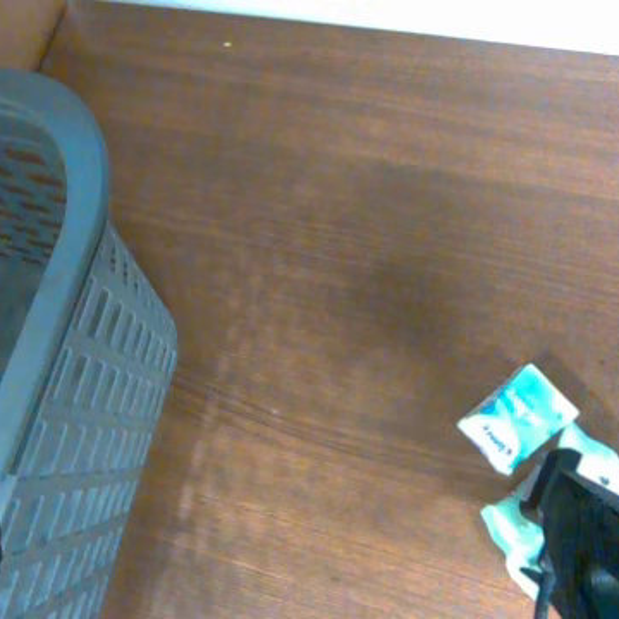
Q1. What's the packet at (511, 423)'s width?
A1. A gripper closing on the packet at (511, 423) needs an opening of about 4.9 cm.

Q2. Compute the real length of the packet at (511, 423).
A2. The maximum extent of the packet at (511, 423) is roughly 7.4 cm.

